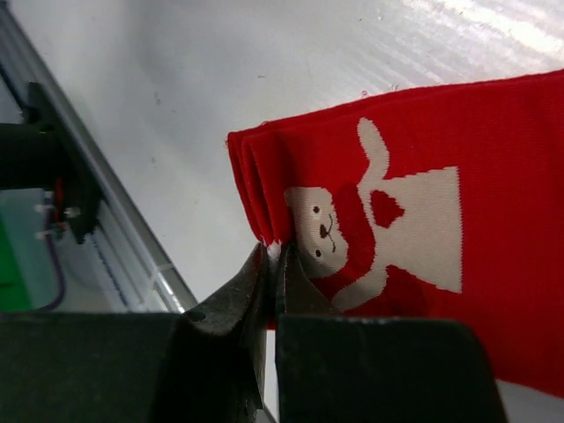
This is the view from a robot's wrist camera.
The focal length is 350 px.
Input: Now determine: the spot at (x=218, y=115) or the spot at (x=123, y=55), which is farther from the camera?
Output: the spot at (x=123, y=55)
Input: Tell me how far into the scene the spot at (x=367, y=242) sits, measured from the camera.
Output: 11.6 cm
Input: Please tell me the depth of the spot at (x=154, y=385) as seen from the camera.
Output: 3.0 cm
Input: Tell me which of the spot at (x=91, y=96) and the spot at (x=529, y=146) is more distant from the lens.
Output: the spot at (x=91, y=96)
